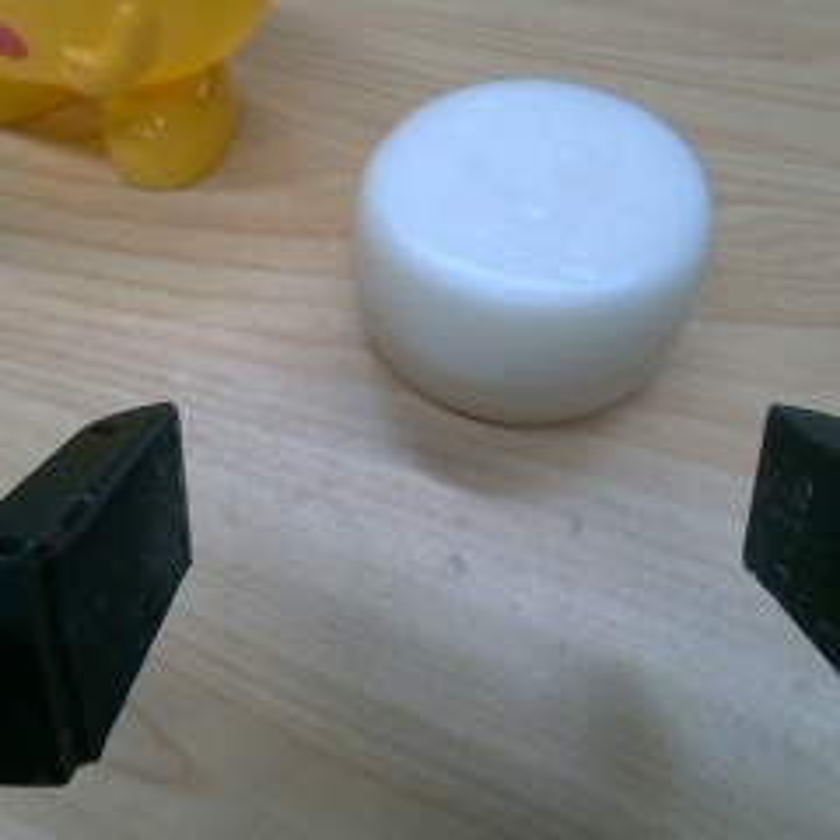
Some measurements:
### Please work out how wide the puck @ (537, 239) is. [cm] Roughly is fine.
6 centimetres.

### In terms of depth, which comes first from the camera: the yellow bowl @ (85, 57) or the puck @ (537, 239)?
The puck.

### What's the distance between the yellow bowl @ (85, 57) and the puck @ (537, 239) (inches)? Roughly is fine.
4 inches.

